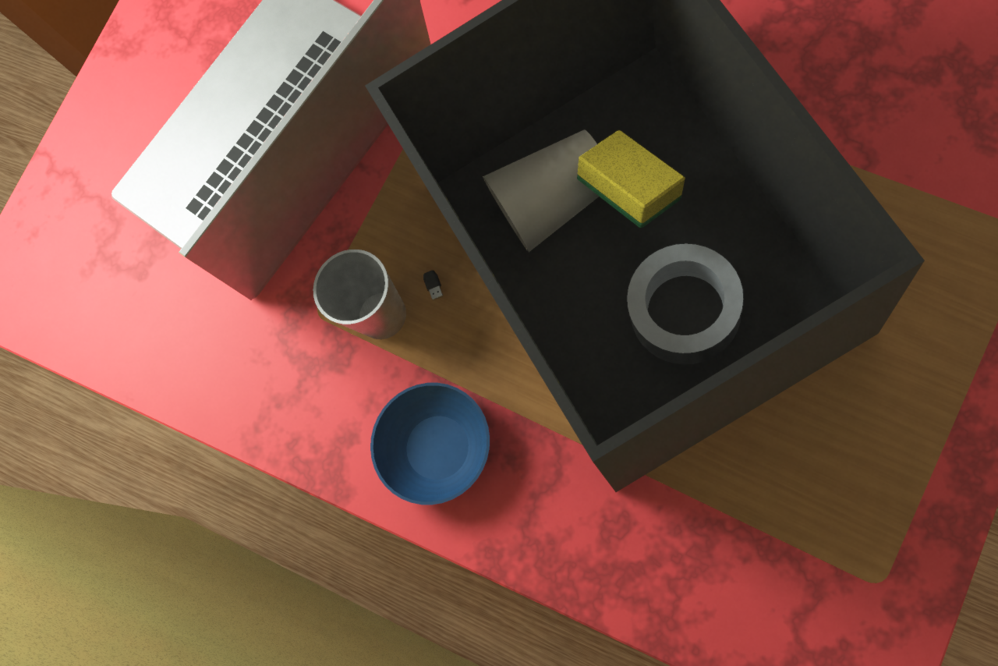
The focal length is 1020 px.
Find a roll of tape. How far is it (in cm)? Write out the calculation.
Position in the image: (685, 266)
Endpoints: (684, 244), (684, 363)
Size in the image = 363 - 244 = 119 px
Physical size: about 11.7 cm
Depth = focal length * physical size / size in the image = 1020 * 11.7 / 119 = 100.3 cm
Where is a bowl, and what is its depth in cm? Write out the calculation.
Position in the image: (429, 443)
Endpoints: (429, 383), (429, 504)
Size in the image = 504 - 383 = 121 px
Physical size: about 12.2 cm
Depth = focal length * physical size / size in the image = 1020 * 12.2 / 121 = 102.8 cm
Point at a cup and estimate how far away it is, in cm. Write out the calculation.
Position in the image: (543, 189)
Endpoints: (534, 152), (572, 216)
Size in the image = sqrt((572 - 534)^2 + (216 - 152)^2) = 74 px
Physical size: about 7.4 cm
Depth = focal length * physical size / size in the image = 1020 * 7.4 / 74 = 102.0 cm
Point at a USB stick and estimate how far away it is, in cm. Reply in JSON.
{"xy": [433, 285], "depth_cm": 108.7}
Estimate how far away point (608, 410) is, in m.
1.021
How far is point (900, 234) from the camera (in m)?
0.793
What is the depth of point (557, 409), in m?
1.035
